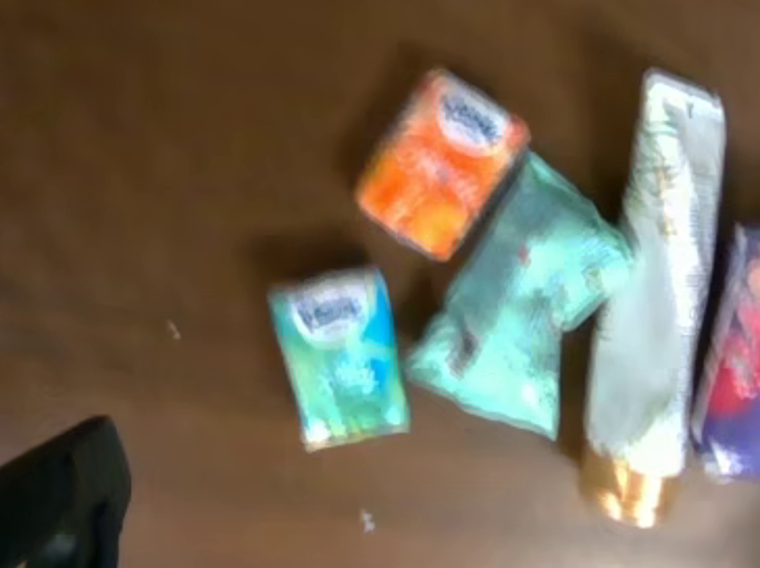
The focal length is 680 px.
**If I put my fingers on the left side of the tube located at (652,321), from the camera's view, are they between the tube located at (652,321) and the packet located at (327,311)?
a) yes
b) no**
a

**To tap the packet located at (327,311) on the edge nearest to the gripper, which edge should the gripper aim for, left or right as seen by the camera?
a) right
b) left**
a

**Dragging the tube located at (652,321) to the left in the image: toward the centre or away from the centre?
a) toward the centre
b) away from the centre**
a

**If the photo is trimmed a little at a time from the bottom, which of the packet located at (327,311) or the gold cap located at (634,494) gets cut off first?
a) the gold cap
b) the packet**
a

